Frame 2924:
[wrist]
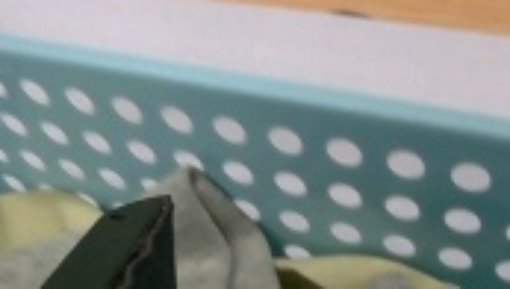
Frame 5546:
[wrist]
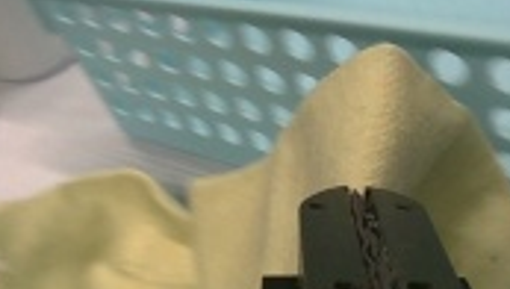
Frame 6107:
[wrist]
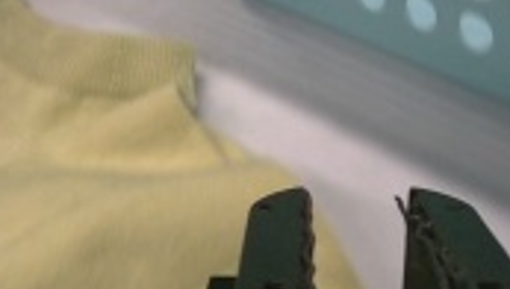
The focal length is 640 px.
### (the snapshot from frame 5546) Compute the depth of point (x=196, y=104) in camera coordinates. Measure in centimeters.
~23.9 cm

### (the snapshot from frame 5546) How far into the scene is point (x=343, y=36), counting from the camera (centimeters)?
~17.1 cm

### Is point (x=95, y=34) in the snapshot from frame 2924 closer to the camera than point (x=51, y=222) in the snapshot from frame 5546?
No

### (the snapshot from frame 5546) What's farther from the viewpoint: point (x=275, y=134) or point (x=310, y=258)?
Point (x=275, y=134)

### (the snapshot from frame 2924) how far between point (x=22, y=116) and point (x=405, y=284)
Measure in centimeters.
~12.2 cm

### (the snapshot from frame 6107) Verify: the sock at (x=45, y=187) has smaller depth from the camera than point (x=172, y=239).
No

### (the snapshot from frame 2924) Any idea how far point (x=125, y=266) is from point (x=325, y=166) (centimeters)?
~8.5 cm

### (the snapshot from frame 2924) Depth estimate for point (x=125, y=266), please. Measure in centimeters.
~8.1 cm

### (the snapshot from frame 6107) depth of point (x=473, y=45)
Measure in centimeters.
~14.9 cm

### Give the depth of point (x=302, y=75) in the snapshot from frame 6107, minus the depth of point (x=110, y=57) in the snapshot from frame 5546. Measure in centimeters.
-6.8 cm

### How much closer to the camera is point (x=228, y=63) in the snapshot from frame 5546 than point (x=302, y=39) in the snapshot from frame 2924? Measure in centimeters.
8.9 cm

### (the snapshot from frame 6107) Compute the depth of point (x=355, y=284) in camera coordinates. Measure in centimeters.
~12.6 cm

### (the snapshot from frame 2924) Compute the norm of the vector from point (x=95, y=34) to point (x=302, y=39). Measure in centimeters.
~10.3 cm

